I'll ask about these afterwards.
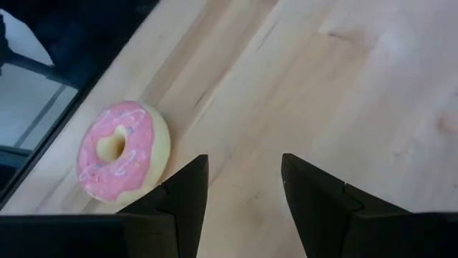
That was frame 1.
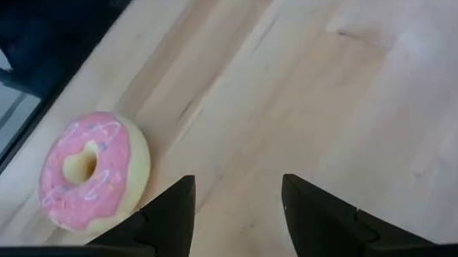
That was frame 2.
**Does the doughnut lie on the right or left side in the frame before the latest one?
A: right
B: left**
B

